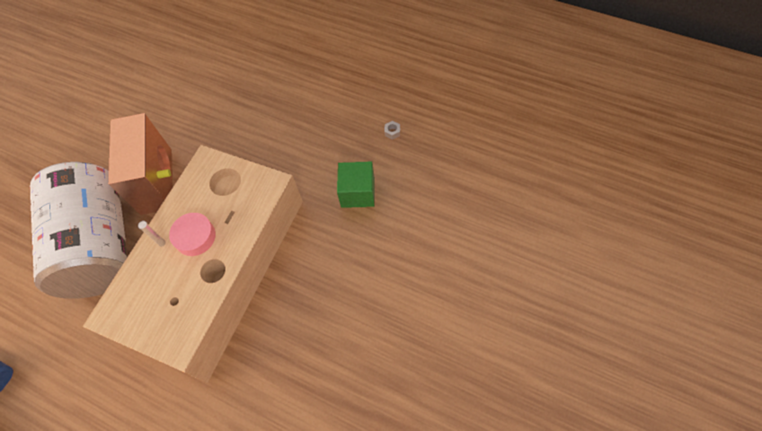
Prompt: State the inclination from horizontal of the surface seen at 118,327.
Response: ~0°

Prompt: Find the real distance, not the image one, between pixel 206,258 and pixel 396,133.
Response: ~0.232 metres

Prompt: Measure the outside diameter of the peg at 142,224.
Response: ~0.007 metres

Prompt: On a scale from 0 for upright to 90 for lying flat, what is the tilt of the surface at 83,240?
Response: ~60°

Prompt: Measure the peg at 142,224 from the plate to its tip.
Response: ~0.038 metres

